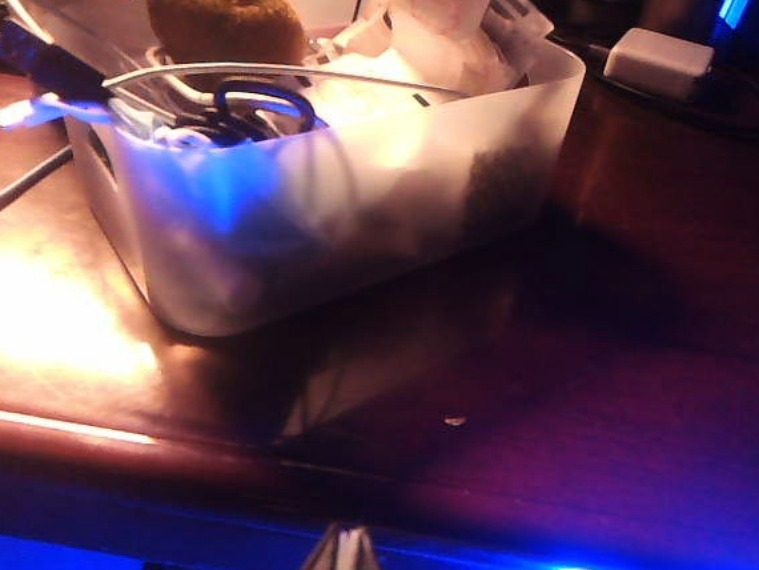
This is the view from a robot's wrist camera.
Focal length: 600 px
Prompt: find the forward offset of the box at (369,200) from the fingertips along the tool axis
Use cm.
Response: Roughly 16.8 cm.

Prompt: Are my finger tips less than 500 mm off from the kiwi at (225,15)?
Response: yes

